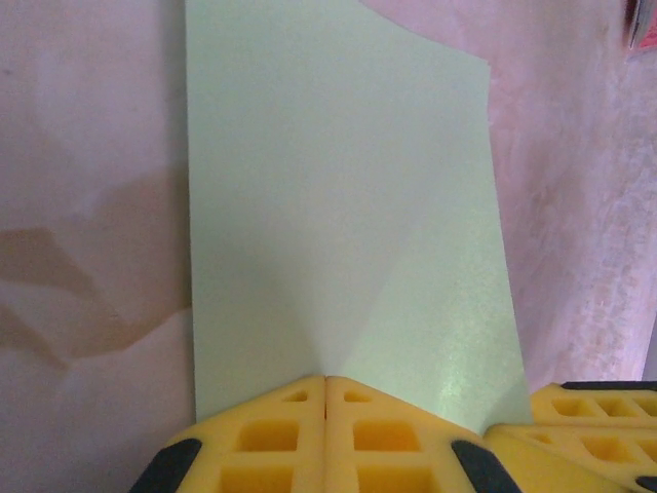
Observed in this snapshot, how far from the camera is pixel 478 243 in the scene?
4.97 inches

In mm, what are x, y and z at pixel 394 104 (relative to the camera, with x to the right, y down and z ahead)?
(17, -34, 95)

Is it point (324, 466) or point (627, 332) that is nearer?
point (324, 466)

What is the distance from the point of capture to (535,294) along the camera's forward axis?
182mm

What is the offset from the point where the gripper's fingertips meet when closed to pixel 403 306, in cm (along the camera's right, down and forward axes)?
(2.1, -1.9, 1.4)

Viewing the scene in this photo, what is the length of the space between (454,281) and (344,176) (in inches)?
2.11

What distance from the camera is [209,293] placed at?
71mm

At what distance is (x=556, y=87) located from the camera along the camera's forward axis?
158mm

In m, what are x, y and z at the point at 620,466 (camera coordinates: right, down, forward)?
(0.073, 0.053, 0.097)

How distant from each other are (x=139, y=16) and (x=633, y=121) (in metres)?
0.295

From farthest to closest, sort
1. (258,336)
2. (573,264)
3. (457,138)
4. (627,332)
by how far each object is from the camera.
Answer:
1. (627,332)
2. (573,264)
3. (457,138)
4. (258,336)

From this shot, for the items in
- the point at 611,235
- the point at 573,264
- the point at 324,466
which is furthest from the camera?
the point at 611,235

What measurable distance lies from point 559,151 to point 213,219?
0.534ft

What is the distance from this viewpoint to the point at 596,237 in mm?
237

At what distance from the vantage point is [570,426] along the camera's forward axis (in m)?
0.113

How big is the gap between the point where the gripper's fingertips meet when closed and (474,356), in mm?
54

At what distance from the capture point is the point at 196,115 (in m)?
0.064

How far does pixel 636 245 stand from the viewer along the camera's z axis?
32.4 cm

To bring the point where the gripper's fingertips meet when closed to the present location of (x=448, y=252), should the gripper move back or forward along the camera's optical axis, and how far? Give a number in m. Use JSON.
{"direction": "forward", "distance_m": 0.024}

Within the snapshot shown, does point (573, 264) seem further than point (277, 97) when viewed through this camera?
Yes

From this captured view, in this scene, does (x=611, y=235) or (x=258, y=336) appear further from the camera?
(x=611, y=235)

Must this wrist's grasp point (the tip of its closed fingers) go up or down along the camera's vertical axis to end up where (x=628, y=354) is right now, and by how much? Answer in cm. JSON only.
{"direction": "down", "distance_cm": 6.9}

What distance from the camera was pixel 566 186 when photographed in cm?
18.4

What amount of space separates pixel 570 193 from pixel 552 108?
5.1cm

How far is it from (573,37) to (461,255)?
0.111 m

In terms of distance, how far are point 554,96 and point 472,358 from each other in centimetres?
11.0

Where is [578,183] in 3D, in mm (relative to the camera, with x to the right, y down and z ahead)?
(126, -33, 197)
